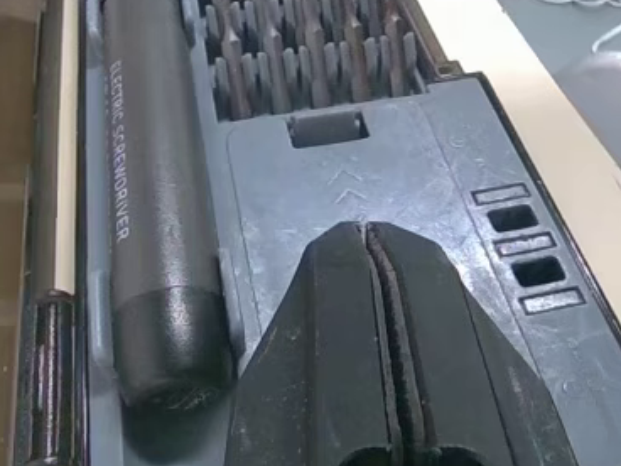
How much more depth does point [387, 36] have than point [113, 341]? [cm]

4.4 cm

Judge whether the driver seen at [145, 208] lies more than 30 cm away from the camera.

No

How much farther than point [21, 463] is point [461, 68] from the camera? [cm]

4.4 cm

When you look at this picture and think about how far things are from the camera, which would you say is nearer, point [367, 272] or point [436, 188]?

Point [367, 272]

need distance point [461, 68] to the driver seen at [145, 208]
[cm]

7.6 cm

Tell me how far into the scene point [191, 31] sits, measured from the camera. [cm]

14.1 cm

